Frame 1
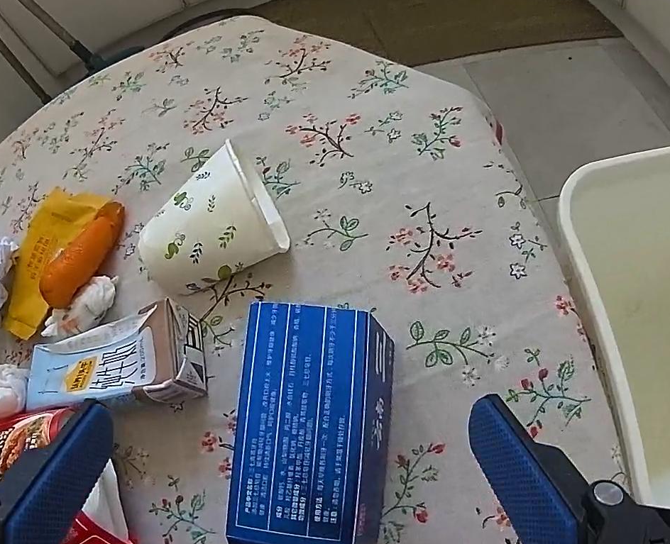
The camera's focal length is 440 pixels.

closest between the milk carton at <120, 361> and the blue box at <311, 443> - The blue box
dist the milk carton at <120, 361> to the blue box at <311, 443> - 0.126m
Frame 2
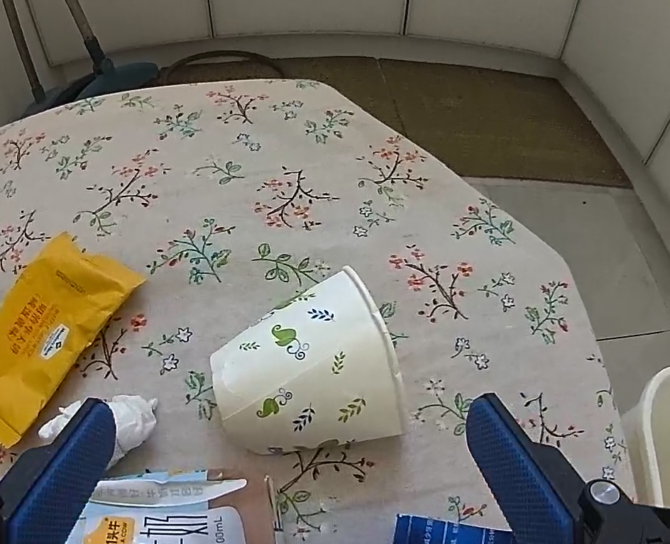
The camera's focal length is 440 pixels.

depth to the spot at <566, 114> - 0.863m
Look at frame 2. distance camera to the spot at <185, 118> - 0.323m
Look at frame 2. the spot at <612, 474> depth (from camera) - 0.192m
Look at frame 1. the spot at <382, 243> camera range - 0.246m
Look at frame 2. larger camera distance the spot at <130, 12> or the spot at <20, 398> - The spot at <130, 12>
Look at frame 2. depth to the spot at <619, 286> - 0.600m
